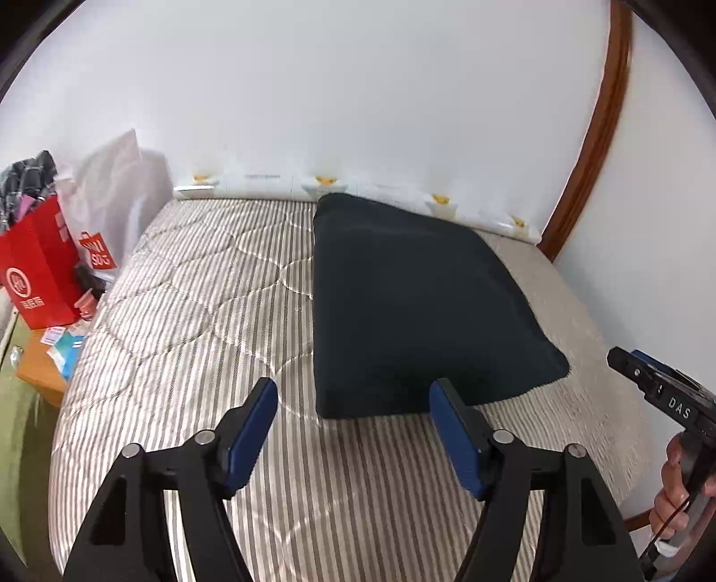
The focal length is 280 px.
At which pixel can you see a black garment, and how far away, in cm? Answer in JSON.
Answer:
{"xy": [412, 296], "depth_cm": 25.0}

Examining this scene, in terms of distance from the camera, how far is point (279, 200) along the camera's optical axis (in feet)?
1.555

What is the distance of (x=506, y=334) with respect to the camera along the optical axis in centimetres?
24.5

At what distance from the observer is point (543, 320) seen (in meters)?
0.367

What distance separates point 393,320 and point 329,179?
0.369 meters

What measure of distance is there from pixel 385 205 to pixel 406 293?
21.9 cm

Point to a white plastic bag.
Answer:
(112, 188)

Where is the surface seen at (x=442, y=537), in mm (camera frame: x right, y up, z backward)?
(73, -187, -160)

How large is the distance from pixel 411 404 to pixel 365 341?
6.2 cm

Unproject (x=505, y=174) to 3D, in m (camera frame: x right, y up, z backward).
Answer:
(0.358, 0.321, -0.528)

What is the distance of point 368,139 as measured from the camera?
0.460 meters

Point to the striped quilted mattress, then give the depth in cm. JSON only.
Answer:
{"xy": [202, 305], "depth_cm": 27.9}

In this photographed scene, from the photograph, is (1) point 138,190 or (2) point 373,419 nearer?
(2) point 373,419

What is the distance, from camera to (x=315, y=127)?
431 mm

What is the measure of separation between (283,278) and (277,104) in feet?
1.118

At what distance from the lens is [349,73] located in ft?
1.189

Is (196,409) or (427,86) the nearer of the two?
(196,409)

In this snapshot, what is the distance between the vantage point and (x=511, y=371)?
8.88 inches

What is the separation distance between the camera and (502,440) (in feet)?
0.229

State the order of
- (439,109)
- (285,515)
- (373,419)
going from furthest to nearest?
(439,109)
(373,419)
(285,515)
